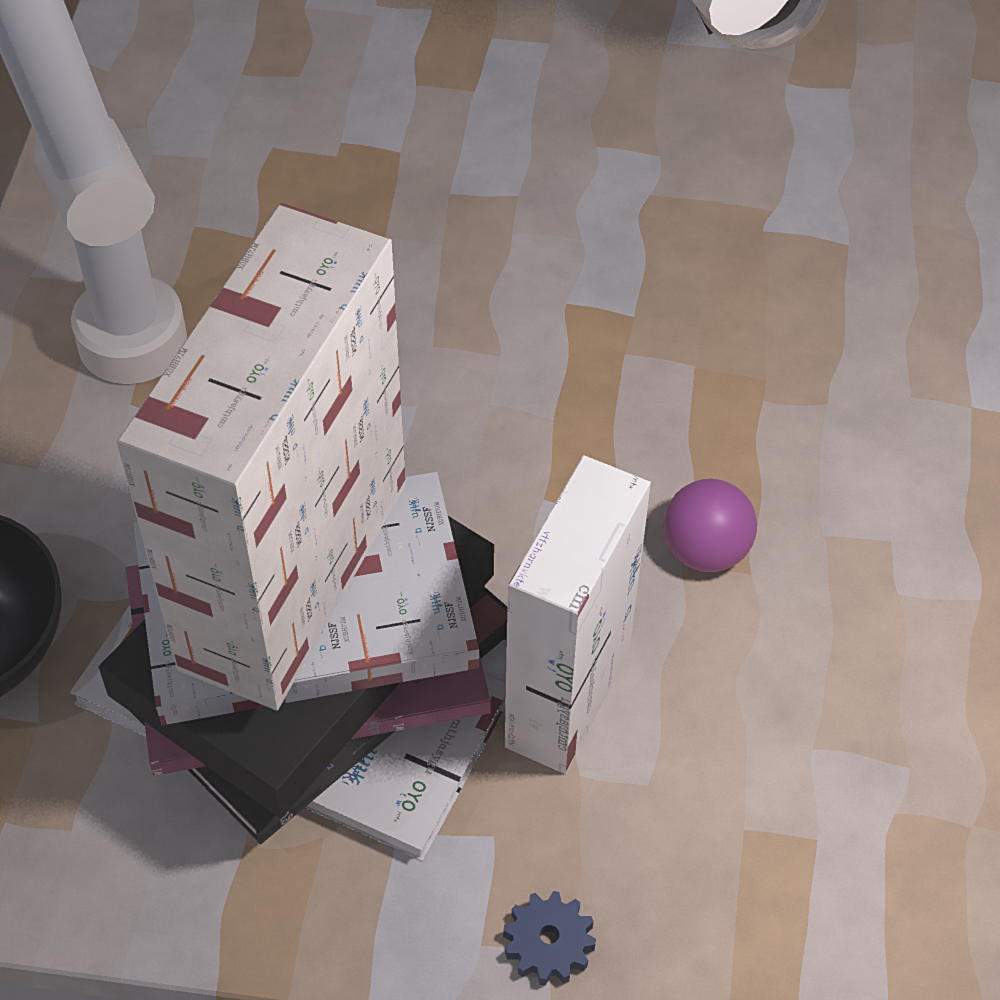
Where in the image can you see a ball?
(710, 525)

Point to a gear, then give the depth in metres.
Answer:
(543, 952), 1.031 metres

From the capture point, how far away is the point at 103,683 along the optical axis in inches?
43.93

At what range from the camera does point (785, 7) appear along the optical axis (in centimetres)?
113.3

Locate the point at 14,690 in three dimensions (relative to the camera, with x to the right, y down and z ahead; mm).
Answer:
(-286, 112, 1130)

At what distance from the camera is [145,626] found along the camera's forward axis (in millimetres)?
1061

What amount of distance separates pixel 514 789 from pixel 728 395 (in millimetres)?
318

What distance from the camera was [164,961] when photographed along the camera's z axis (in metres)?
1.036

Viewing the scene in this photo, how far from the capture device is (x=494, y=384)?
4.140 ft

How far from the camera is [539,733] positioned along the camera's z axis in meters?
1.076

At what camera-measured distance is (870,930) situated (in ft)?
3.443

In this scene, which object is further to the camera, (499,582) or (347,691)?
(499,582)

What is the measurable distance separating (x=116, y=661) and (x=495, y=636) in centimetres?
22.0

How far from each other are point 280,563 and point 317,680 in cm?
11.3

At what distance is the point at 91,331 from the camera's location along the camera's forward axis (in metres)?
1.240

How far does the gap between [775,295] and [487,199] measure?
0.215m

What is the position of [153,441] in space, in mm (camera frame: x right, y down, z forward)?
(-154, -26, 850)

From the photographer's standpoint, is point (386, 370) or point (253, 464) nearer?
point (253, 464)
